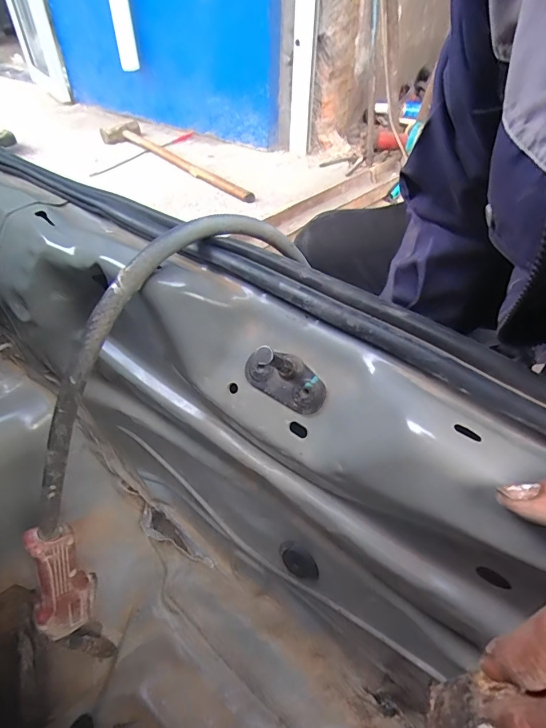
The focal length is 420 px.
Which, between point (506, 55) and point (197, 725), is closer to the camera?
point (506, 55)

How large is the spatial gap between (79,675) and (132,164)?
5.575ft

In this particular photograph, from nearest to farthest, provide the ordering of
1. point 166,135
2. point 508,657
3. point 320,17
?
point 508,657 < point 320,17 < point 166,135

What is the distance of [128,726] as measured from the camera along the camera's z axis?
484 mm

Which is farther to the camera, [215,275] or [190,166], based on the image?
[190,166]

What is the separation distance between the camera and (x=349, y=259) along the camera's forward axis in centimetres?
55.0

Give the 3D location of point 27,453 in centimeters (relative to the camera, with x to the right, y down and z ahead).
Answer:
(-31.3, 11.4, 53.9)

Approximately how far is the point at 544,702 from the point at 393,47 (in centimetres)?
201.0

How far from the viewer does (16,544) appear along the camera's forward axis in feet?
1.85

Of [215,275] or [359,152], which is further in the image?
[359,152]

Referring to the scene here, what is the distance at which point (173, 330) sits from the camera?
338 mm

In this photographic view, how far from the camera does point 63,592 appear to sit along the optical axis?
0.40 m

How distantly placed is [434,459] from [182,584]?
44.4cm

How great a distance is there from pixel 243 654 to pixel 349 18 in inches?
73.50

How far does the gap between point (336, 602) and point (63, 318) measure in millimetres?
382

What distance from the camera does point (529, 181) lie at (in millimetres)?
220

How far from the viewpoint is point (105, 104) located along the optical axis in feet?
6.64

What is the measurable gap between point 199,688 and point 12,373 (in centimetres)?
44.7

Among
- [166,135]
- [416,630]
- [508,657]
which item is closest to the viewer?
[508,657]

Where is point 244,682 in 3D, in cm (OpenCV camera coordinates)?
(-3.3, 37.2, 49.4)

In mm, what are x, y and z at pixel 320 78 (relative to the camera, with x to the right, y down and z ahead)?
(176, -1064, 1574)

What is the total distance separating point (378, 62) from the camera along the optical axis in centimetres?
161.3

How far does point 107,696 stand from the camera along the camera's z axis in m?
0.50
